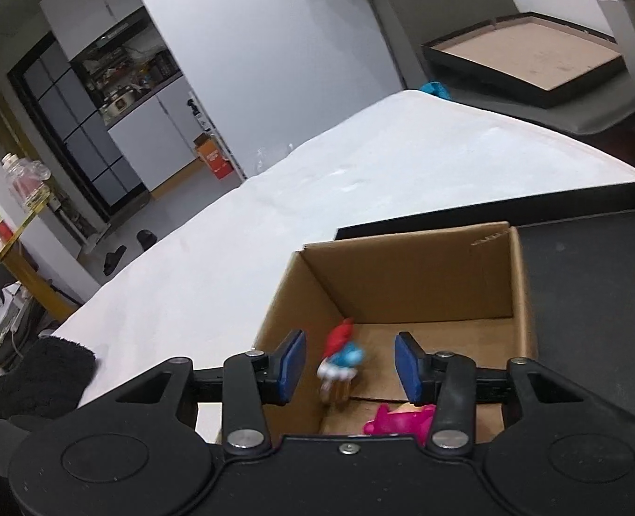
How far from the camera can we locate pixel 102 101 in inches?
92.04

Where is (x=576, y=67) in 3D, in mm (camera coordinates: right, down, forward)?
(512, -389, 478)

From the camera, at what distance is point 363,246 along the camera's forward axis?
9.06 inches

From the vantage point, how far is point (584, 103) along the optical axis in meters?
0.417

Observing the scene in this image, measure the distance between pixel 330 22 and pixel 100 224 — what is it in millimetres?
2710

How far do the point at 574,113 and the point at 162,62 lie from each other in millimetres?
2915

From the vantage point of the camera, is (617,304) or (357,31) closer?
(617,304)

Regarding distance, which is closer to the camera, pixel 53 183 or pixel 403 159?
pixel 403 159

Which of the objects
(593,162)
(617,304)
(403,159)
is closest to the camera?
(617,304)

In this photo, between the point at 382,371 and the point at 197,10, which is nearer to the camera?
the point at 382,371

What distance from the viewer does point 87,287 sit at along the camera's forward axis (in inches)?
66.66

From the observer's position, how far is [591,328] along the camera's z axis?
0.199 m

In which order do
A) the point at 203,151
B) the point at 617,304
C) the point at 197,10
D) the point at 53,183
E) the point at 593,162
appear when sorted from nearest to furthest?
the point at 617,304, the point at 593,162, the point at 197,10, the point at 203,151, the point at 53,183

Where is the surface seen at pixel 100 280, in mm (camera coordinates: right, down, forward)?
(-1461, 154, 2014)

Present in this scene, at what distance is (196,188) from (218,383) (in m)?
2.428

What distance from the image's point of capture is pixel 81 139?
2.536 metres

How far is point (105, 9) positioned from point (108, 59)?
0.524 m

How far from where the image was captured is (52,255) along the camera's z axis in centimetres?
152.6

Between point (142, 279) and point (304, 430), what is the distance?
1.670 ft

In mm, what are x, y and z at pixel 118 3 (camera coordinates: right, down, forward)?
(-1575, -1899, 1792)

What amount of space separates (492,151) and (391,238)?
28.6cm

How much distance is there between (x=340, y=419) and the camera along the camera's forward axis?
0.797 ft

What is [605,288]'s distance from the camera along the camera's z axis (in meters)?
0.210
